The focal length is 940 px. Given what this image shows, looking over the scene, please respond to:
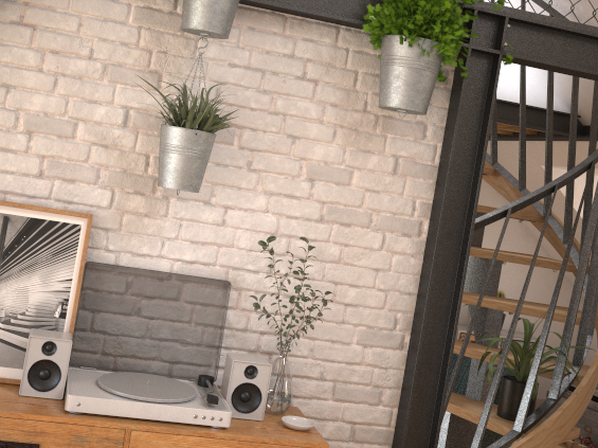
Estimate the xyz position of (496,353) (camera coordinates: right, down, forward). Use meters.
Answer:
(0.94, 0.61, 4.53)

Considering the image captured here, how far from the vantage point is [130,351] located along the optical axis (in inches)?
129

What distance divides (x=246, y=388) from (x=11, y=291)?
84 cm

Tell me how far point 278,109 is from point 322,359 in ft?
3.04

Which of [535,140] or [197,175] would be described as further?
[535,140]

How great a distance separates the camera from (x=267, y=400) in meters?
3.25

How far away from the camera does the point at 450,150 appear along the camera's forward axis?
3.43 meters

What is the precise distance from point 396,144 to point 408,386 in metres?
0.89

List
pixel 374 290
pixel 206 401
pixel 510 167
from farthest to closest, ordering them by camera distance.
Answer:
pixel 510 167 > pixel 374 290 > pixel 206 401

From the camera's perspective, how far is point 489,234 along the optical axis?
28.7 feet

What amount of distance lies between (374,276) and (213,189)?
0.68 metres

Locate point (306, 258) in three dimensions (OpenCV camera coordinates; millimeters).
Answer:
(27, 125, 3424)

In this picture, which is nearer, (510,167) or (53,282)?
(53,282)

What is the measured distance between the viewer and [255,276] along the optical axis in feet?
11.1

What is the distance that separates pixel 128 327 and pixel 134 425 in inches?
18.8

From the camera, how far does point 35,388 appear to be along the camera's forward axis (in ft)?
9.75

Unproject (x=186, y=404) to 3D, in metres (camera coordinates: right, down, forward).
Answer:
(-0.35, 0.56, 2.99)

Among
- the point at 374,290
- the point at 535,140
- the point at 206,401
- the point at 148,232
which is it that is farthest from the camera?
the point at 535,140

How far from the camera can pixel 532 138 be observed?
6877mm

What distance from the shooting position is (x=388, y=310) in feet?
11.5

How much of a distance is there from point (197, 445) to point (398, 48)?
145 cm

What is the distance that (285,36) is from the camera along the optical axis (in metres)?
3.33

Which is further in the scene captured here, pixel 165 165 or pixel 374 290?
pixel 374 290
